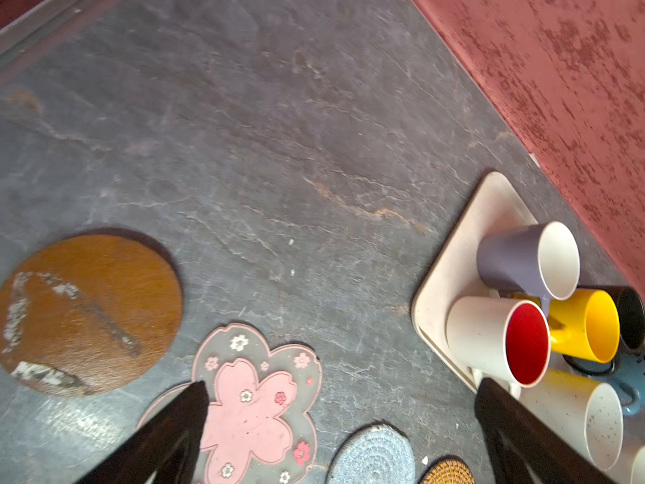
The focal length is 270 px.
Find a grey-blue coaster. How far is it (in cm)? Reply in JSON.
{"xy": [375, 459], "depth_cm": 29.1}
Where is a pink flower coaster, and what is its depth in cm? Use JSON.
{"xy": [260, 437], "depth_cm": 25.0}
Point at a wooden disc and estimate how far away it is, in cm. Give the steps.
Pixel: (88, 308)
Edges: (59, 242), (112, 389)
Size in the image = √((112 − 59)² + (389 − 242)²) = 156 px
Actual size ≈ 10.8 cm
Depth = focal length × actual size ÷ size in the image = 270 × 10.8 ÷ 156 = 18.7 cm
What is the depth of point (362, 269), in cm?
31.3
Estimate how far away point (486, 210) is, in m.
0.41
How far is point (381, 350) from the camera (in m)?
0.31
